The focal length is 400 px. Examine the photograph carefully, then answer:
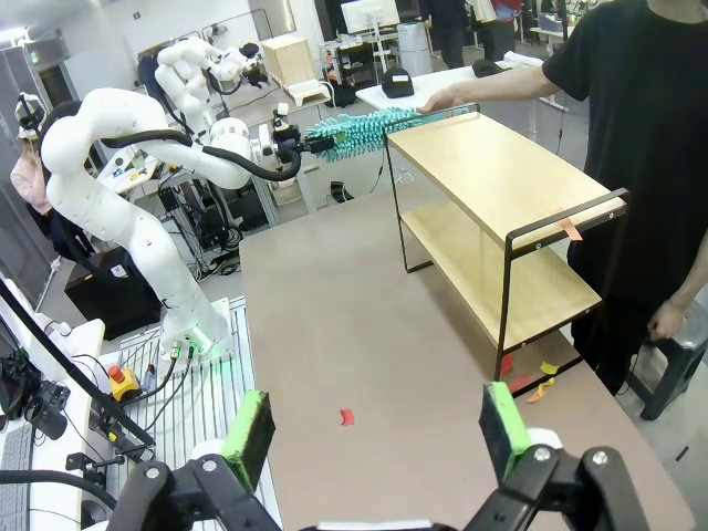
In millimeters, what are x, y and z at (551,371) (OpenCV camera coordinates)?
(360, 176, 648)

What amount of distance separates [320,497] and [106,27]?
6.43 meters

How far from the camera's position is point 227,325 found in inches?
43.62

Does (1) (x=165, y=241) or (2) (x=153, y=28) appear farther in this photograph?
(2) (x=153, y=28)

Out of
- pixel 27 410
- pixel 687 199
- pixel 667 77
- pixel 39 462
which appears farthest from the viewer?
pixel 27 410

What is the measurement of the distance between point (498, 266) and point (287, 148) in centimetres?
57.1

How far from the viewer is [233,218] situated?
2.49 meters

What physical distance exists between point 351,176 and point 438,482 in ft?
9.12

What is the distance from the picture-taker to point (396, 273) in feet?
3.08

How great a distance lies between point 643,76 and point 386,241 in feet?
2.38

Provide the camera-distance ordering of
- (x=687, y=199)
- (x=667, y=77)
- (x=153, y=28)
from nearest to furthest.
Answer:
(x=667, y=77)
(x=687, y=199)
(x=153, y=28)

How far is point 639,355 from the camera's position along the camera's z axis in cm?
140.4

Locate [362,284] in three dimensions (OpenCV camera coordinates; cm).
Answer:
(2.4, 2.6, 93.5)

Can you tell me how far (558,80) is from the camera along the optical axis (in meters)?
0.77

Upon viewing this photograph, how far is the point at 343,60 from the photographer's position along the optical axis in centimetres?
464.6

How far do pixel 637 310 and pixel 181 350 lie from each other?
116.3cm

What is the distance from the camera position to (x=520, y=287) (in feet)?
2.00

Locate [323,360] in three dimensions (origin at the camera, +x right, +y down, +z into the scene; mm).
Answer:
(-58, 174, 794)

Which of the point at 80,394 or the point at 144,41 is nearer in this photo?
the point at 80,394

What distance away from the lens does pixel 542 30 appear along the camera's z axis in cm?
301.5

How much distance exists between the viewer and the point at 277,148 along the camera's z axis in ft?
3.05

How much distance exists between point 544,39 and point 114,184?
5.27m

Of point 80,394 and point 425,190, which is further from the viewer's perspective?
point 425,190
